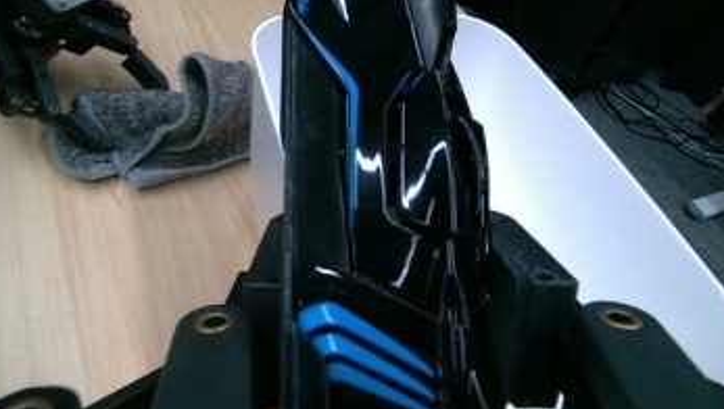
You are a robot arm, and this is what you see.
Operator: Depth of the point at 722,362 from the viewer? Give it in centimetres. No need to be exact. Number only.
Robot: 22
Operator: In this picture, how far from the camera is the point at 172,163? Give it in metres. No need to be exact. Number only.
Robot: 0.36
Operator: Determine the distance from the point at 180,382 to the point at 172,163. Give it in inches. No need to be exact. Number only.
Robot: 13
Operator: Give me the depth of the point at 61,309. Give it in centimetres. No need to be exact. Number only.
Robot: 28
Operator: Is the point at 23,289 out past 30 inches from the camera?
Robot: No
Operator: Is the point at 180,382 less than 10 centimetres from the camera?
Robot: Yes
